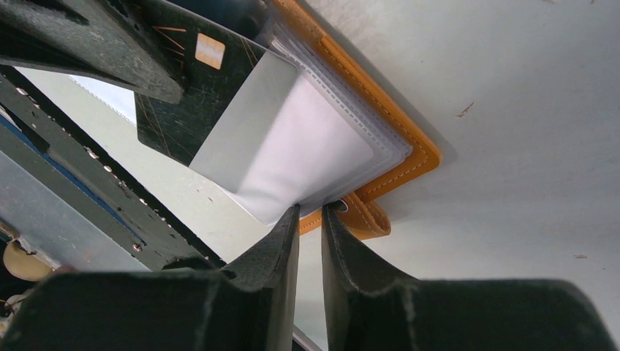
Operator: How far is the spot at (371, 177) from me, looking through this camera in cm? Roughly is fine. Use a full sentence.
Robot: The distance from the camera to the spot at (371, 177) is 12 cm.
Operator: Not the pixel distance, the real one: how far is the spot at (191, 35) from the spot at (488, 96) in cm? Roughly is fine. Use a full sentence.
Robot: The Euclidean distance from the spot at (191, 35) to the spot at (488, 96) measures 9 cm.
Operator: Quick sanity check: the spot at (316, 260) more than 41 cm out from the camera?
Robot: nope
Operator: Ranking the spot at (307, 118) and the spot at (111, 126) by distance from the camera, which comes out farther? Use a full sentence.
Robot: Between the spot at (307, 118) and the spot at (111, 126), the more distant from the lens is the spot at (111, 126).
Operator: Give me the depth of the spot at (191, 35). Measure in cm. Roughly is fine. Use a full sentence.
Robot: In camera coordinates, the spot at (191, 35) has a depth of 10 cm.
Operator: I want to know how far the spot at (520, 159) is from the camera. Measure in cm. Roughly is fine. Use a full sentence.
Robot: The spot at (520, 159) has a depth from the camera of 10 cm.
